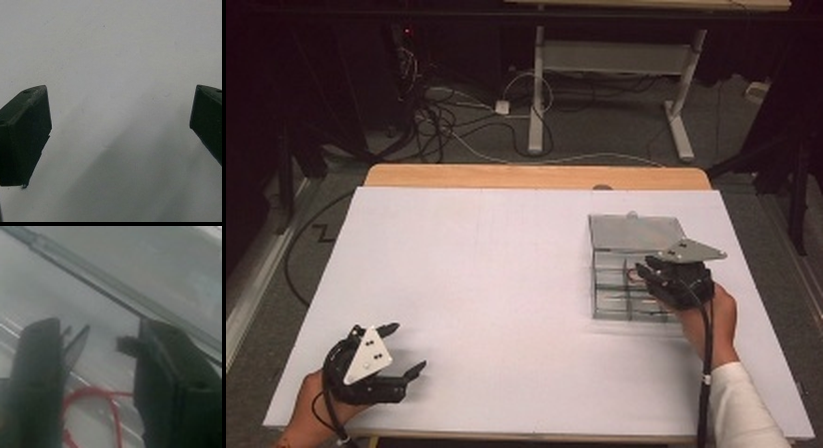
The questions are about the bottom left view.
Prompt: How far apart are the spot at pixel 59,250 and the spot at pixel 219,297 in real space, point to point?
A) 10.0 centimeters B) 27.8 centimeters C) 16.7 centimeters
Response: A

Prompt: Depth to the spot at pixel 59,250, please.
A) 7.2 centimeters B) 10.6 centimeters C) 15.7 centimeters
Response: C

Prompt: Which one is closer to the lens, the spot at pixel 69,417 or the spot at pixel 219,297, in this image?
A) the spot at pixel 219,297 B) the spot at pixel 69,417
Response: B

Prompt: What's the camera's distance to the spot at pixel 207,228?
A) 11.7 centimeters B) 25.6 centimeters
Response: B

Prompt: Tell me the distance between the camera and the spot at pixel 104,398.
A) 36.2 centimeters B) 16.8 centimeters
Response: B

